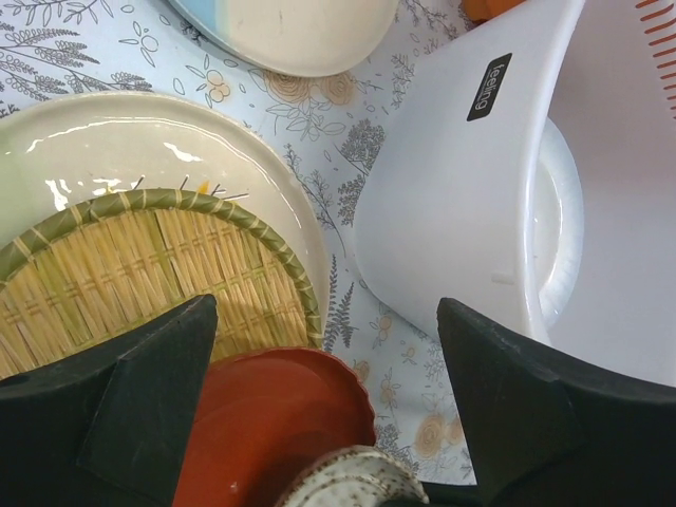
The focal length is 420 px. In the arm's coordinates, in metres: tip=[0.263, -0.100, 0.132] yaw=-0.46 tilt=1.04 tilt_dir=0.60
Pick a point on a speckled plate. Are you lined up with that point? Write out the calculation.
Speckled plate: at (360, 475)
Going straight down, the gripper lands at: (216, 288)
Error right in the image ≈ 0.059 m
Error up in the image ≈ -0.101 m
Image right, in the arm's axes = (cos(yaw), sin(yaw)) = (cos(-0.46), sin(-0.46)) = (0.896, -0.444)
Image up, in the arm's axes = (-sin(yaw), cos(yaw)) = (0.444, 0.896)
Move = error right * image right + error up * image up = 0.059 * (0.896, -0.444) + (-0.101) * (0.444, 0.896) = (0.008, -0.117) m
New position = tip + move = (0.263, -0.100) + (0.008, -0.117) = (0.271, -0.217) m
Length of the move = sqrt(0.008^2 + (-0.117)^2) = 0.117 m
Lined up (within 0.02 m)? 0.117 >= 0.02, so no
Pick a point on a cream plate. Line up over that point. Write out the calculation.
Cream plate: at (76, 148)
Going straight down, the gripper lands at: (216, 288)
Error right in the image ≈ -0.062 m
Error up in the image ≈ 0.067 m
Image right, in the arm's axes = (cos(yaw), sin(yaw)) = (cos(-0.46), sin(-0.46)) = (0.896, -0.444)
Image up, in the arm's axes = (-sin(yaw), cos(yaw)) = (0.444, 0.896)
Move = error right * image right + error up * image up = -0.062 * (0.896, -0.444) + 0.067 * (0.444, 0.896) = (-0.026, 0.088) m
New position = tip + move = (0.263, -0.100) + (-0.026, 0.088) = (0.237, -0.012) m
Length of the move = sqrt((-0.026)^2 + 0.088^2) = 0.092 m
Lined up already (within 0.02 m)? 0.092 >= 0.02, so no
